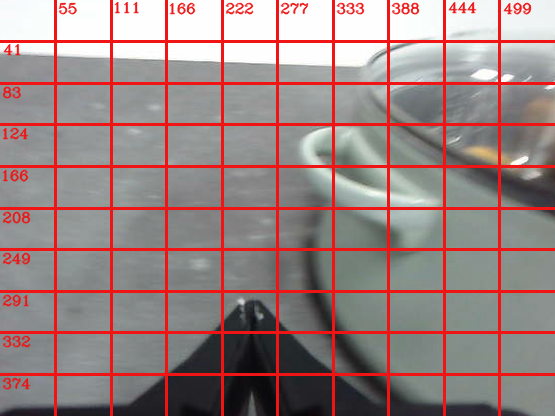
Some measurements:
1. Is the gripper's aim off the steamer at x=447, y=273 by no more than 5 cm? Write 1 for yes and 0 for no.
0
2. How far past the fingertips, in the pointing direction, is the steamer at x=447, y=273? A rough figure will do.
5 cm
